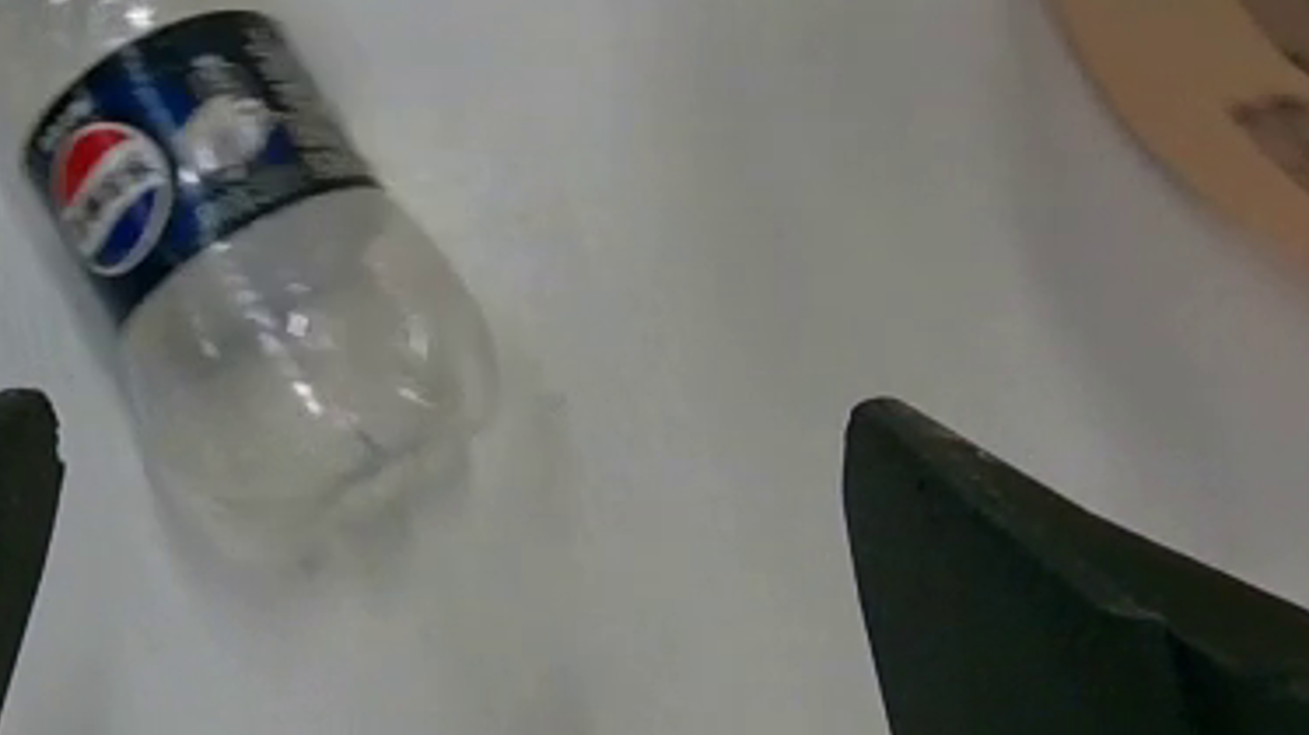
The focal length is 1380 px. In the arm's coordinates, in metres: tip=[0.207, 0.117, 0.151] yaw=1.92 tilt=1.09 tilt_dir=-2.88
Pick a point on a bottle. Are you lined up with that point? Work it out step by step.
Bottle: pixel (306, 348)
Spot straight below the gripper: (372, 475)
Error right in the image ≈ -0.013 m
Error up in the image ≈ 0.021 m
Image right, in the arm's axes = (cos(yaw), sin(yaw)) = (cos(1.92), sin(1.92)) = (-0.342, 0.940)
Image up, in the arm's axes = (-sin(yaw), cos(yaw)) = (-0.940, -0.342)
Move = error right × image right + error up × image up = -0.013 × (-0.342, 0.940) + 0.021 × (-0.940, -0.342) = (-0.015, -0.019) m
New position = tip + move = (0.207, 0.117) + (-0.015, -0.019) = (0.192, 0.098) m
Length of the move = √((-0.015)² + (-0.019)²) = 0.024 m
Lined up (within 0.02 m)? 0.024 ≥ 0.02, so no
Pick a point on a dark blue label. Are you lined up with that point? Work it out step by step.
Dark blue label: pixel (197, 131)
Spot straight below the gripper: (372, 475)
Error right in the image ≈ -0.033 m
Error up in the image ≈ 0.057 m
Image right, in the arm's axes = (cos(yaw), sin(yaw)) = (cos(1.92), sin(1.92)) = (-0.342, 0.940)
Image up, in the arm's axes = (-sin(yaw), cos(yaw)) = (-0.940, -0.342)
Move = error right × image right + error up × image up = -0.033 × (-0.342, 0.940) + 0.057 × (-0.940, -0.342) = (-0.042, -0.051) m
New position = tip + move = (0.207, 0.117) + (-0.042, -0.051) = (0.165, 0.066) m
Length of the move = √((-0.042)² + (-0.051)²) = 0.066 m
Lined up (within 0.02 m)? 0.066 ≥ 0.02, so no
